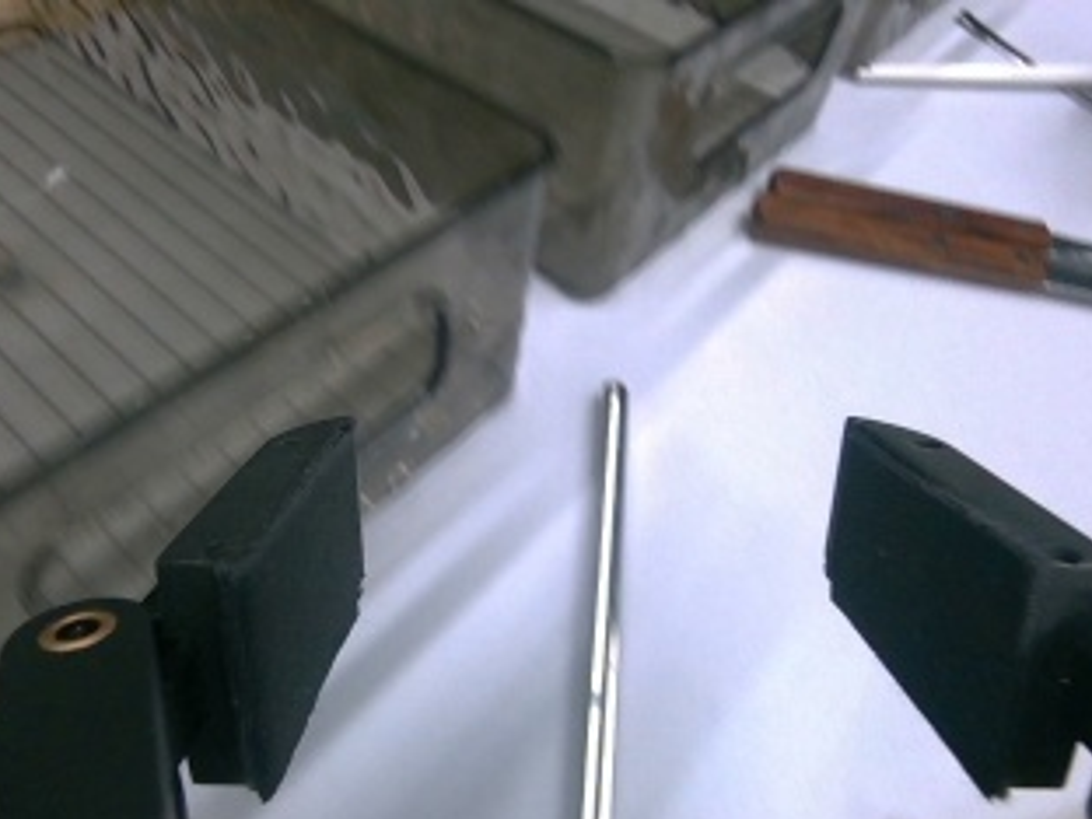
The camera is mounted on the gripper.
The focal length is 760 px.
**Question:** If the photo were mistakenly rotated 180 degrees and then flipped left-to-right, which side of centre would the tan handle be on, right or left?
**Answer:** right

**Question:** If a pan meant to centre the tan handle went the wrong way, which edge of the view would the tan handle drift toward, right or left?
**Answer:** right

